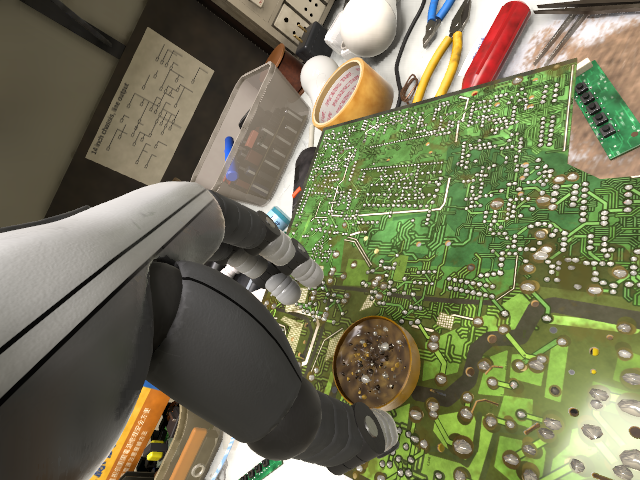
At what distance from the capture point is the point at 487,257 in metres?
0.19

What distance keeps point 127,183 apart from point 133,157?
0.05m

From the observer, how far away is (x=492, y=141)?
222mm

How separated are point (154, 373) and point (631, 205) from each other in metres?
0.20

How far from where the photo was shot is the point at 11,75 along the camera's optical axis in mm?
560

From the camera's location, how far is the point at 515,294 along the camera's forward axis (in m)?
0.18

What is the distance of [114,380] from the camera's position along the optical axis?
6.3 centimetres

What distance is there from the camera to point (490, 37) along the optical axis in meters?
0.30

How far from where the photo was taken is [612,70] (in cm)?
23.3

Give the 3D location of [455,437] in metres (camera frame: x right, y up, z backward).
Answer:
(0.060, -0.088, -0.166)

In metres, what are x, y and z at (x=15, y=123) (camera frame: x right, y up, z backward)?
(-0.471, 0.180, -0.577)

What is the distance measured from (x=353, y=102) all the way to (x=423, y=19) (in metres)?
0.14

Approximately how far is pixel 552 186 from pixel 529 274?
4.8cm

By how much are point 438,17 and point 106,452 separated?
1.498 feet

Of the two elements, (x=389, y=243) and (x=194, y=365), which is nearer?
(x=194, y=365)

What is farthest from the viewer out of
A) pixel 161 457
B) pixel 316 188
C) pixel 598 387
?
pixel 161 457

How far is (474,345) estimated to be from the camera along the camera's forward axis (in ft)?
0.58

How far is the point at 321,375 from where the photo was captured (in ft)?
0.74

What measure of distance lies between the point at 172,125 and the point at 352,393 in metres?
0.62

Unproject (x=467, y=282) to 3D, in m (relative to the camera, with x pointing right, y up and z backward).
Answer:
(0.076, -0.022, -0.193)

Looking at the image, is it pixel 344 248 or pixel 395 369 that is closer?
pixel 395 369

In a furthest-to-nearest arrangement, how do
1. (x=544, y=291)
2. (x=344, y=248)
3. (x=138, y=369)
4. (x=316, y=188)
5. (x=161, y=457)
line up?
(x=161, y=457), (x=316, y=188), (x=344, y=248), (x=544, y=291), (x=138, y=369)

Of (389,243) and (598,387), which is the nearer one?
(598,387)
